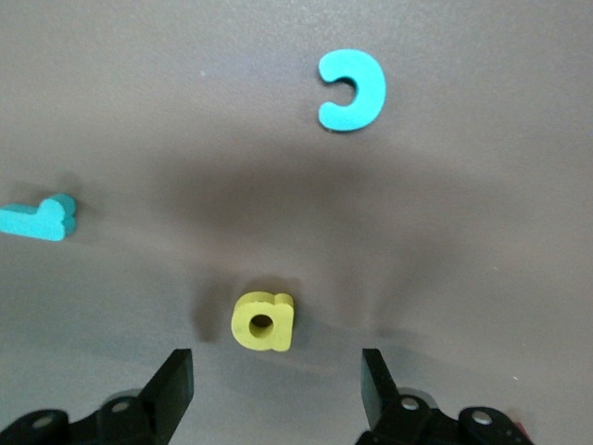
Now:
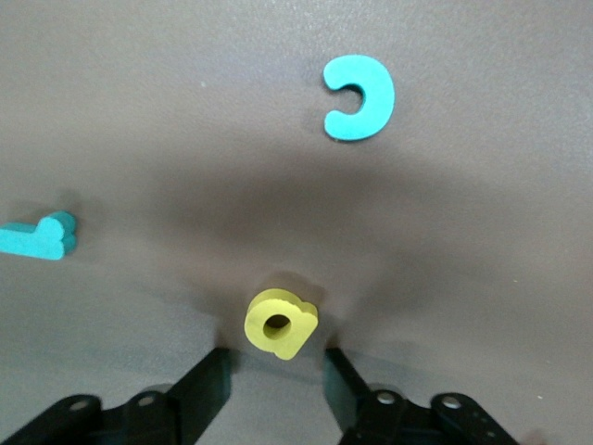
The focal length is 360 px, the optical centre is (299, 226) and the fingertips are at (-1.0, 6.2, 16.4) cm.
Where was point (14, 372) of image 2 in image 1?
[13, 348]
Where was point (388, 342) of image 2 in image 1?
[379, 332]
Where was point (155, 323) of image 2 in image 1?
[149, 309]
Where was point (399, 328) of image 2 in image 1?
[390, 319]
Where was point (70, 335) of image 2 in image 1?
[67, 317]
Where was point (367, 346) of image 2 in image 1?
[359, 336]
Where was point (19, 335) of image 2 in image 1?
[19, 314]
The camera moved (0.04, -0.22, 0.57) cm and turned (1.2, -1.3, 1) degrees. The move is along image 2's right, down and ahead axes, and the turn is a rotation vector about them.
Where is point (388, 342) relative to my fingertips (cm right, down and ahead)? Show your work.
Same point in image 1: (379, 332)
Lens distortion: small
Corrected for the turn = (379, 332) rotated by (-1.2, 1.3, -1) degrees = (390, 339)
Shift in y = 339 − 342 = -3 px, too small to triangulate
Depth by eye ≈ 14.7 cm
Right of the camera = (x − centre x) × depth / focal length = (388 − 299) × 14.7 / 360 = 3.6 cm
Down from the camera = (y − centre y) × depth / focal length = (342 − 226) × 14.7 / 360 = 4.7 cm
From the fingertips = (right, down, depth) − fingertips = (3.6, 4.7, 14.7) − (-1.0, 6.2, 16.4) = (4.6, -1.5, -1.7) cm
Between the fingers? maybe
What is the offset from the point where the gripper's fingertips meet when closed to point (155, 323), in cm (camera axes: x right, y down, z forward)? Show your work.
Same point in image 1: (149, 309)
Lens distortion: small
Corrected for the turn = (149, 309) rotated by (-1.2, 1.3, -1) degrees = (159, 319)
Shift in x = 159 − 155 = 4 px, too small to triangulate
Depth by eye ≈ 14.4 cm
Right of the camera = (x − centre x) × depth / focal length = (155 − 299) × 14.4 / 360 = -5.8 cm
Down from the camera = (y − centre y) × depth / focal length = (323 − 226) × 14.4 / 360 = 3.9 cm
From the fingertips = (right, down, depth) − fingertips = (-5.8, 3.9, 14.4) − (-1.0, 6.2, 16.4) = (-4.8, -2.3, -2.0) cm
Between the fingers? no
